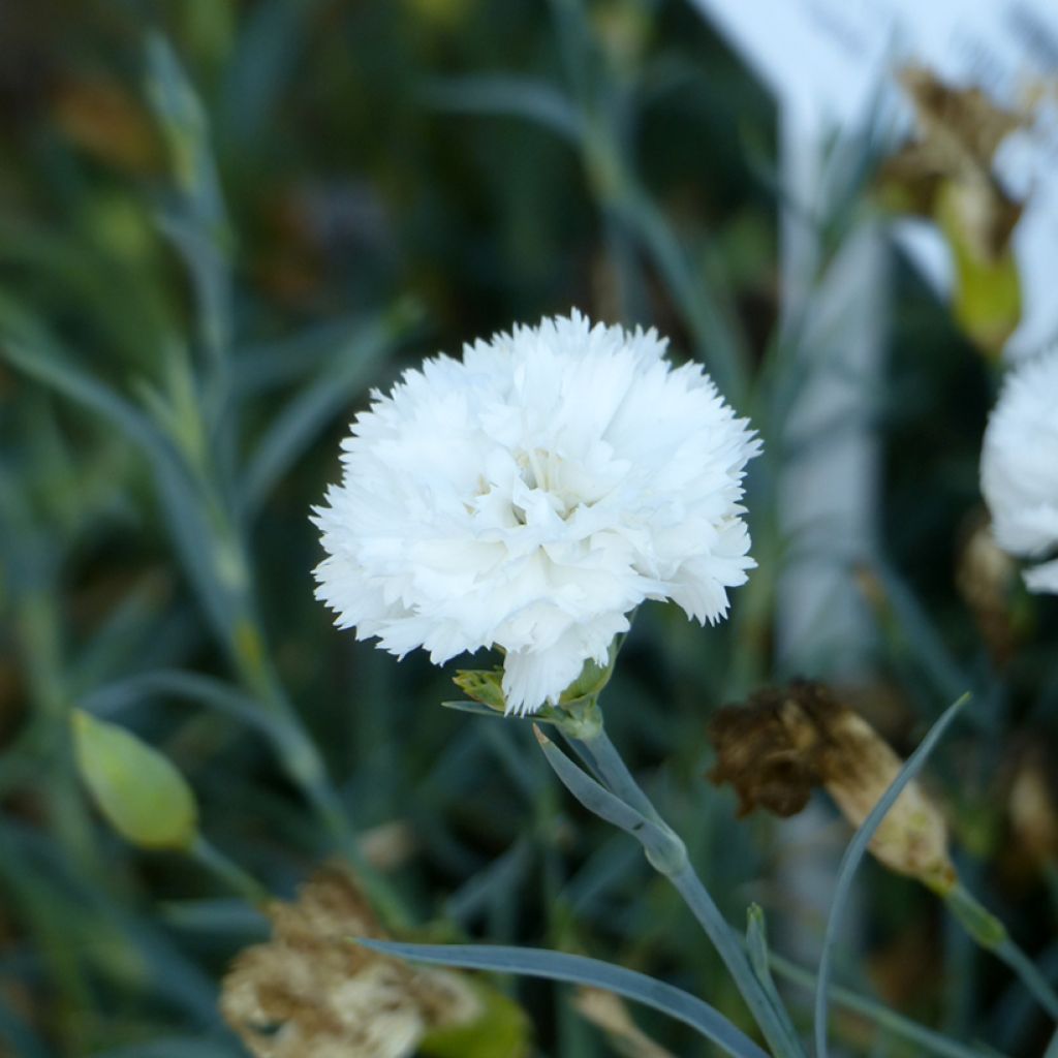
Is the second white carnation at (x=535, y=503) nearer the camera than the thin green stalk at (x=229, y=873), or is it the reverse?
The second white carnation
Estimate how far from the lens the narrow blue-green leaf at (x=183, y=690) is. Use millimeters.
Approximately 247 millimeters
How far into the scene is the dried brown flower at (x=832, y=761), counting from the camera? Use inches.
Approximately 7.8 inches
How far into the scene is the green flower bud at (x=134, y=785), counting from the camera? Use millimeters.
Approximately 221 millimeters
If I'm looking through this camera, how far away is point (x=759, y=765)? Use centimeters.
Approximately 19.5 centimeters
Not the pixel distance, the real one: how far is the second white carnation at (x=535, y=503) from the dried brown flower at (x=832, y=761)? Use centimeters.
Approximately 4.6 centimeters
